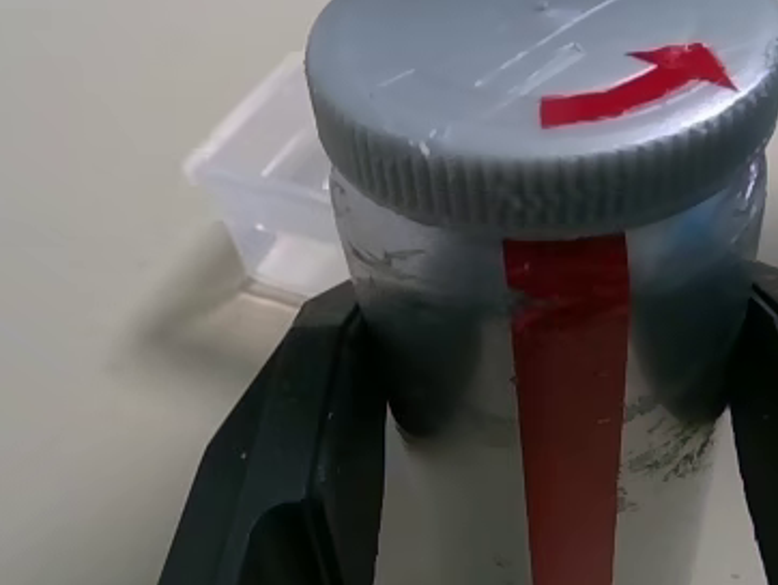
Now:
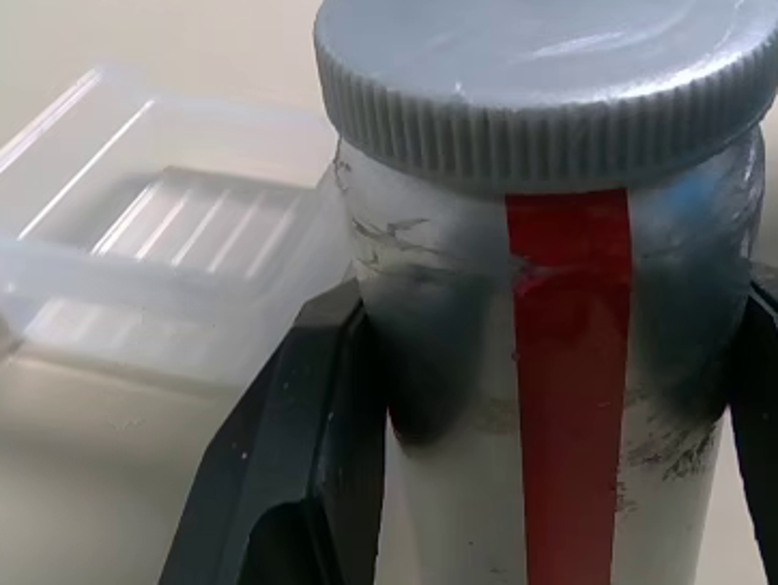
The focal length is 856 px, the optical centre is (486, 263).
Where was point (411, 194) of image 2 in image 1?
moved
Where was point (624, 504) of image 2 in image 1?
on the gripper
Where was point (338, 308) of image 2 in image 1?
on the gripper
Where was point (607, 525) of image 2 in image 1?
on the gripper
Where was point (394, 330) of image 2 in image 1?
on the gripper
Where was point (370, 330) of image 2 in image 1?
on the gripper
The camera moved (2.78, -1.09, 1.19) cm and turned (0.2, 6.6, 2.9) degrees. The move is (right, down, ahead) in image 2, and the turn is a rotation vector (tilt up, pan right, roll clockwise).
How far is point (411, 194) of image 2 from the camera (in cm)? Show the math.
Same point in image 1: it moved, so can't triangulate
Depth by eye ≈ 8.7 cm
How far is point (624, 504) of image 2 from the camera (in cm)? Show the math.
Same point in image 1: it moves with the camera, so can't triangulate
Depth by eye ≈ 10.8 cm
